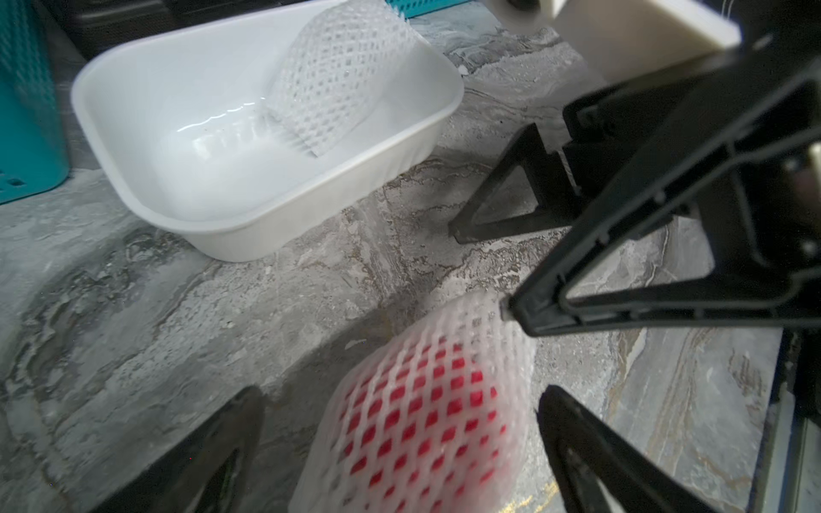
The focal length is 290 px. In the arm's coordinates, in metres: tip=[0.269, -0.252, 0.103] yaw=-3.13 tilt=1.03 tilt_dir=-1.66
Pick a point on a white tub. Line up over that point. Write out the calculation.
White tub: pixel (203, 166)
Spot straight below the gripper: (378, 417)
Gap right in the image ≈ -0.149 m
Gap up in the image ≈ 0.163 m
Image right, in the arm's axes = (cos(yaw), sin(yaw)) = (cos(-3.13), sin(-3.13)) = (-1.000, -0.012)
Image up, in the arm's axes = (-sin(yaw), cos(yaw)) = (0.012, -1.000)
Move = gap right × image right + gap up × image up = -0.149 × (-1.000, -0.012) + 0.163 × (0.012, -1.000) = (0.151, -0.161) m
New position = tip + move = (0.269, -0.252) + (0.151, -0.161) = (0.420, -0.413) m
Distance to move = √(0.151² + (-0.161)²) = 0.221 m
Lined up before moving (within 0.02 m)? 0.221 ≥ 0.02, so no
